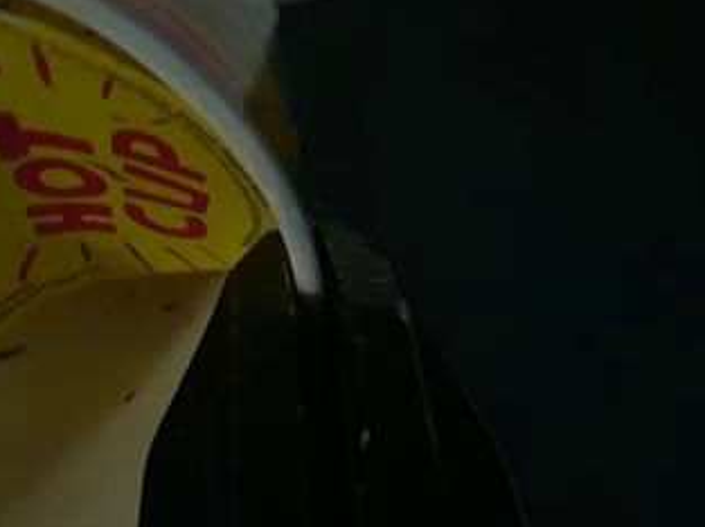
[request] is point column 37, row 233 more distant from the lens than point column 219, row 345
Answer yes or no.
[reply] Yes
[request] is point column 262, row 314 more distant from the lens than point column 21, row 246
Answer yes or no.
[reply] No
[request] is point column 12, row 278 more distant from the lens than point column 368, row 284
Answer yes or no.
[reply] Yes
[request] What's the depth of point column 395, row 352 in this frame in mm? Digits only.
[reply] 79
[request] Based on this photo, what's the distance between point column 262, row 314 and point column 12, row 278 in mm? Digits only.
[reply] 76
